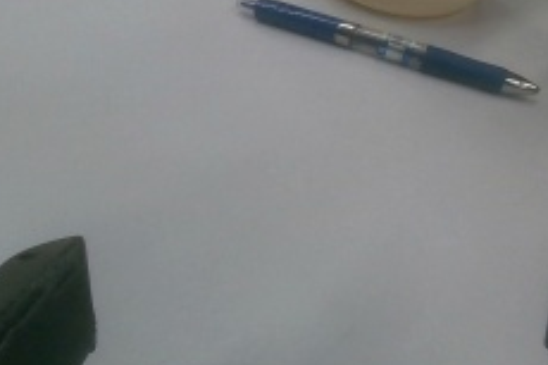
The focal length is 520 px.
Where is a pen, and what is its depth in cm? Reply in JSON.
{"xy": [387, 48], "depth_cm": 24.5}
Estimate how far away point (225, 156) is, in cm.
19.7
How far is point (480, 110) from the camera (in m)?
0.23
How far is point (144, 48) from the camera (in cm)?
23.7
